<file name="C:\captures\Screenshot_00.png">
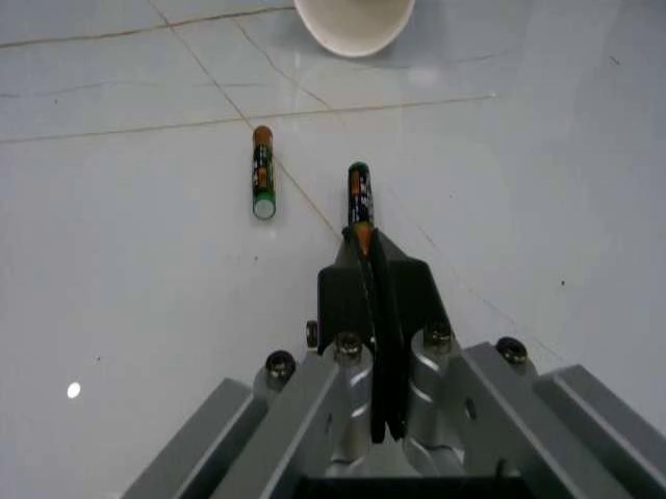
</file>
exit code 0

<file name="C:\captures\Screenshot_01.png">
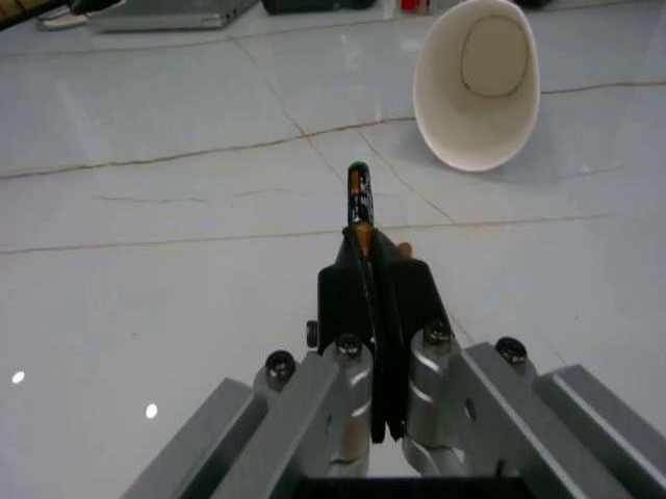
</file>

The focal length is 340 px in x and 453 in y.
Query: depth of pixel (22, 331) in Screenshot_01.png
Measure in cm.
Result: 22.0cm
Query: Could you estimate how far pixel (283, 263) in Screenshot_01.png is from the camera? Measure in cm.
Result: 22.7cm
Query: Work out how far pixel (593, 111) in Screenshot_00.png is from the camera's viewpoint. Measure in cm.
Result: 19.1cm
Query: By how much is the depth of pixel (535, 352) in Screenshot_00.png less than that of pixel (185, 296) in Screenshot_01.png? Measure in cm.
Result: 10.1cm
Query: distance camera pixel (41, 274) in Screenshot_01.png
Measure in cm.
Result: 25.1cm
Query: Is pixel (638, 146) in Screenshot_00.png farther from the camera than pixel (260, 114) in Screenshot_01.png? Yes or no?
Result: No
